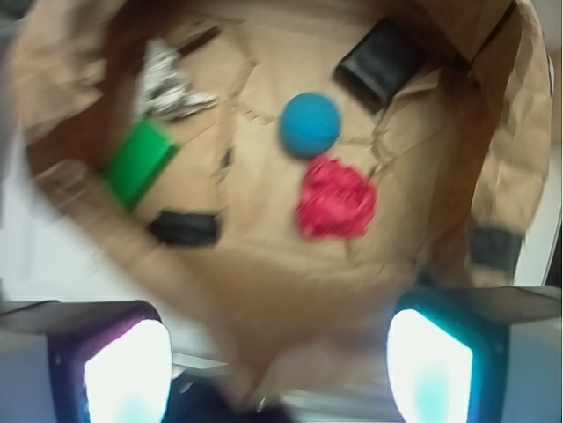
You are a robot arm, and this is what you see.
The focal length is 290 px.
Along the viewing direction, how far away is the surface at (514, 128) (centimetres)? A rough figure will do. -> 11 centimetres
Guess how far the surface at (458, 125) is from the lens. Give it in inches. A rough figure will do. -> 8 inches
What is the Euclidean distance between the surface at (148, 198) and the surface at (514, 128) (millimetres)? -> 214 millimetres
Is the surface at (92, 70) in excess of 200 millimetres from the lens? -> no
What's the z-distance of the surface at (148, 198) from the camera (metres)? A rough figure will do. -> 0.21 metres
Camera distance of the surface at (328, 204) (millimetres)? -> 168 millimetres
